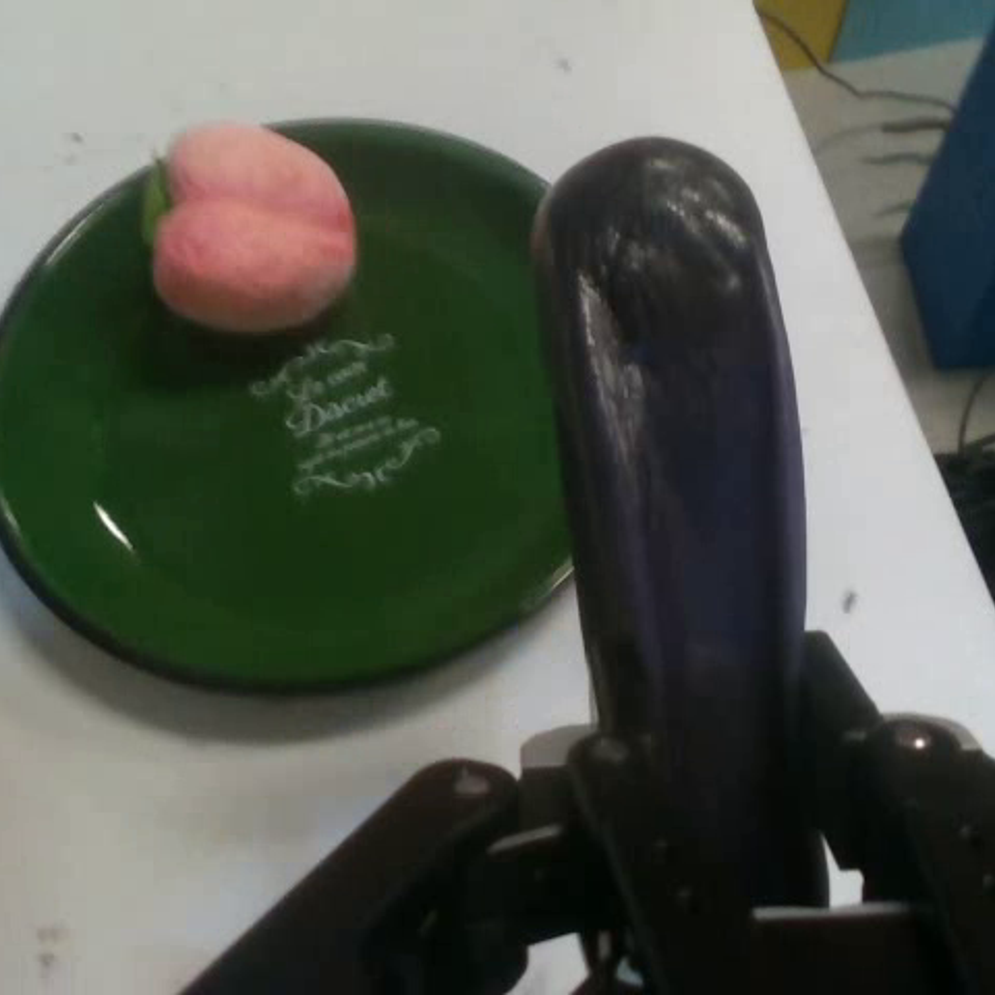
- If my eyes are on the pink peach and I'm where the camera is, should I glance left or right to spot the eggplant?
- Right
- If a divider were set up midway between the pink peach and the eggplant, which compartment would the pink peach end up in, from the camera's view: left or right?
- Left
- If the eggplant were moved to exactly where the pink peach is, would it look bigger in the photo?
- No
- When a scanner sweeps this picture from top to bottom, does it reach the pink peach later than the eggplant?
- No
